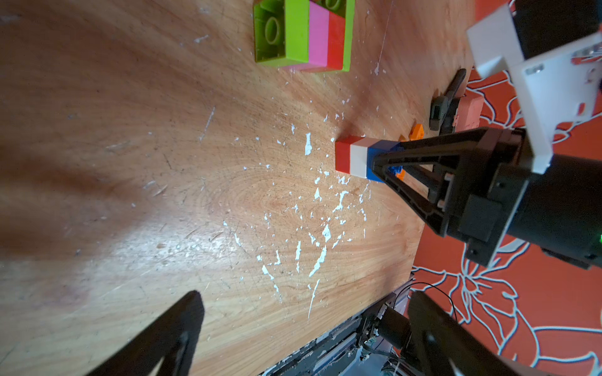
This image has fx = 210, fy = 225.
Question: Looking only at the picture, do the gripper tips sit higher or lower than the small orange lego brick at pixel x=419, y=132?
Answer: lower

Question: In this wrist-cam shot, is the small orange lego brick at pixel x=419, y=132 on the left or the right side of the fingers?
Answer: right

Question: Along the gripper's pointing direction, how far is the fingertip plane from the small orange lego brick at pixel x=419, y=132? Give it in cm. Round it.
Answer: 32 centimeters

